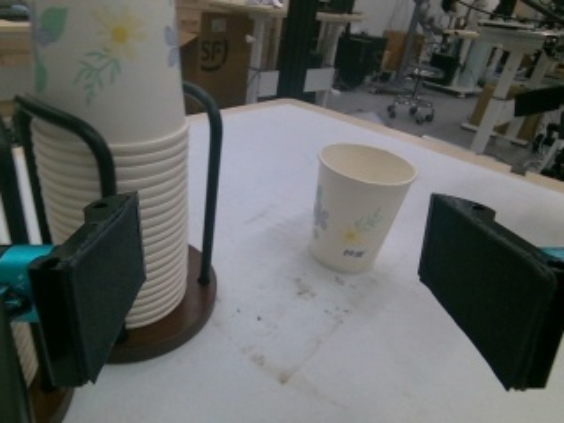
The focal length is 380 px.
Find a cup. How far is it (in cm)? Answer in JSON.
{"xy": [360, 217], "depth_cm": 25.8}
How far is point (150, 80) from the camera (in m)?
0.154
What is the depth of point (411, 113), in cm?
324.5
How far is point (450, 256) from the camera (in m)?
0.090
